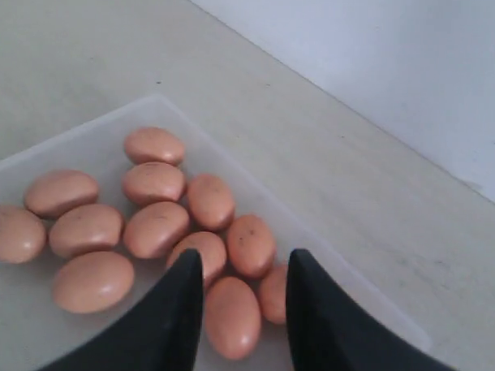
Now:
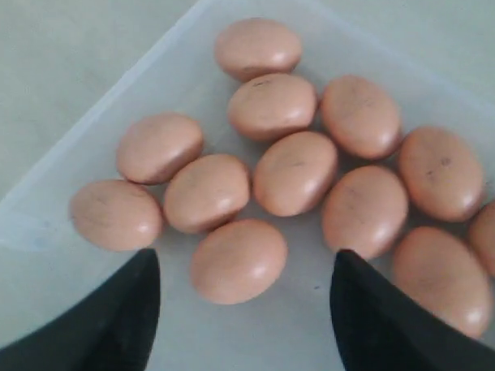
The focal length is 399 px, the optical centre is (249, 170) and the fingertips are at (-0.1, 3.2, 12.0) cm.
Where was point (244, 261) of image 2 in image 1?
[98, 279]
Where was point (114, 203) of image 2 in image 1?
[12, 220]
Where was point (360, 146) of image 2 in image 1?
[205, 217]
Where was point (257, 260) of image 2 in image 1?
[108, 280]
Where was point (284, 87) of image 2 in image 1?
[165, 170]
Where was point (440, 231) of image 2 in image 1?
[240, 281]
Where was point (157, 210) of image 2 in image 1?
[44, 234]
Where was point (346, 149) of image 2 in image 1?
[195, 219]
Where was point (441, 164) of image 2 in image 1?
[249, 233]
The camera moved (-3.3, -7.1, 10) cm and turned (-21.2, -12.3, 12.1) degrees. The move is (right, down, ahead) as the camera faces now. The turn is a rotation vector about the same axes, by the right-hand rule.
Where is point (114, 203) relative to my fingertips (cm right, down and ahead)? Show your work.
Same point in image 1: (12, 220)
Lens distortion: small
Without the rotation = (12, 220) rotated by (21.2, 12.3, -12.1) degrees = (115, 109)
Shift in y = 109 - 203 = -94 px
Pixels from centre = 109 - 170 = -61 px
Depth = (focal length × move down - pixels from centre × move ahead) / shift = (399 × (-7.1) - (-61) × 10) / (-94) = (-2832.9 - (-610)) / (-94) = -2222.9 / (-94) = 23.6 cm
Right of the camera = (x - centre x) × depth / focal length = (114 - 249) × 23.6 / 399 = -8.0 cm
Down from the camera = (y - centre y) × depth / focal length = (203 - 170) × 23.6 / 399 = 2.0 cm
Offset = (right, down, depth) - fingertips = (-8.0, 2.0, 23.6) - (-0.1, 3.2, 12.0) = (-7.9, -1.2, 11.6) cm
Would the fingertips close on that exact spot? no
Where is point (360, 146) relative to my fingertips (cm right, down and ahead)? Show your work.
Same point in image 1: (205, 217)
Lens distortion: small
Without the rotation = (205, 217) rotated by (21.2, 12.3, -12.1) degrees = (286, 67)
Shift in y = 67 - 146 = -79 px
Pixels from centre = 67 - 170 = -103 px
Depth = (focal length × move down - pixels from centre × move ahead) / shift = (399 × (-7.1) - (-103) × 10) / (-79) = (-2832.9 - (-1030)) / (-79) = -1802.9 / (-79) = 22.8 cm
Right of the camera = (x - centre x) × depth / focal length = (360 - 249) × 22.8 / 399 = 6.3 cm
Down from the camera = (y - centre y) × depth / focal length = (146 - 170) × 22.8 / 399 = -1.4 cm
Offset = (right, down, depth) - fingertips = (6.3, -1.4, 22.8) - (-0.1, 3.2, 12.0) = (6.4, -4.6, 10.8) cm
Would the fingertips close on that exact spot? no
